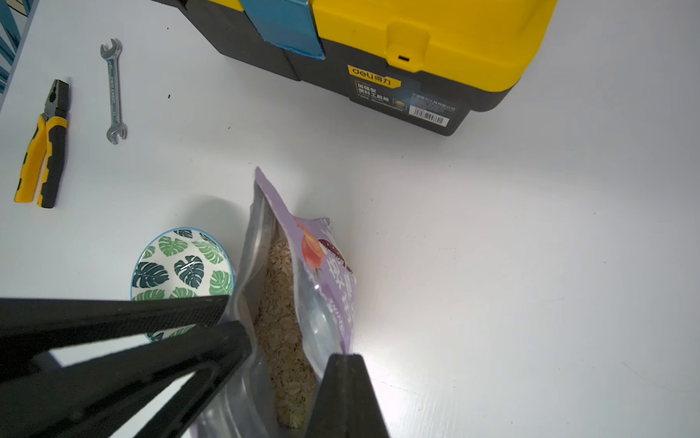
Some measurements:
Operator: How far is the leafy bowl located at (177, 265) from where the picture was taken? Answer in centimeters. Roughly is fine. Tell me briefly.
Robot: The depth is 32 centimetres.
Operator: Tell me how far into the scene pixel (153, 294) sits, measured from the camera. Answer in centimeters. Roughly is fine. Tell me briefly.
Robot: I'd estimate 30 centimetres.
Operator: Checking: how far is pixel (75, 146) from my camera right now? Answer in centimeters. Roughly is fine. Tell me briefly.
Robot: 38 centimetres, roughly.
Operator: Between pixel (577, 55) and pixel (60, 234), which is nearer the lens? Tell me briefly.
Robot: Pixel (577, 55), by the look of it.
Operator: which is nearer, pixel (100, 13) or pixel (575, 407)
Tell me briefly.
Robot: The nearer one is pixel (575, 407).
